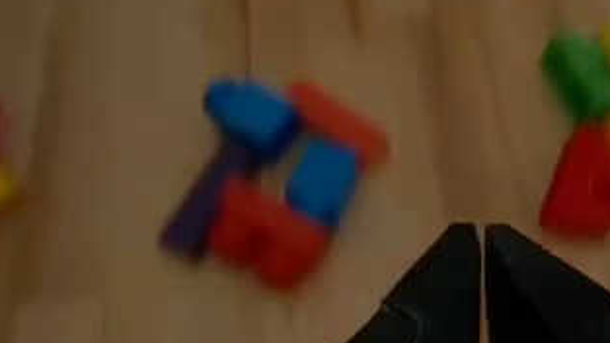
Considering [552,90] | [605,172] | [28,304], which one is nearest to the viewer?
[605,172]

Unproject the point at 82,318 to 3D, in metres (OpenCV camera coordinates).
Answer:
(-0.119, 0.081, 0.380)

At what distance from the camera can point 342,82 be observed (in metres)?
0.44

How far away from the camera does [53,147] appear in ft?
1.43

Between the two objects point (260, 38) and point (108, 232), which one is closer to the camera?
point (108, 232)

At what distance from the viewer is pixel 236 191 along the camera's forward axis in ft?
1.22

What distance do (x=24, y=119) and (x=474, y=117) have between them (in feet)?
0.96

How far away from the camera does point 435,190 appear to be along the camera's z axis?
39.3 centimetres

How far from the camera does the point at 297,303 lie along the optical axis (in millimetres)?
370

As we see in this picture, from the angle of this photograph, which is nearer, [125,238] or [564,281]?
[564,281]

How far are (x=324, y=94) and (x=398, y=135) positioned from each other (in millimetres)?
55

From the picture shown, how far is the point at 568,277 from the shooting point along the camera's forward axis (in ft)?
0.26

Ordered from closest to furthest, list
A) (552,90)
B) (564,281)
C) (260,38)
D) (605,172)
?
(564,281)
(605,172)
(552,90)
(260,38)

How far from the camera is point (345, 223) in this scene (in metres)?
0.39

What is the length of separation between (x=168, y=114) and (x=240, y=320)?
149 millimetres

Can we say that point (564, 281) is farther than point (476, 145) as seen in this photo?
No

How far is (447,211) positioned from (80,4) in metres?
0.31

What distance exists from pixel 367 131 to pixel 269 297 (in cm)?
11.6

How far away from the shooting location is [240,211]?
1.203 feet

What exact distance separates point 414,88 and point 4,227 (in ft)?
0.87

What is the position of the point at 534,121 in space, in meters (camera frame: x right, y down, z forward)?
(0.155, -0.033, 0.408)

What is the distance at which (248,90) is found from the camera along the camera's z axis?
40.4 cm

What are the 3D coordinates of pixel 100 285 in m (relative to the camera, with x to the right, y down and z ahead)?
(-0.113, 0.064, 0.388)
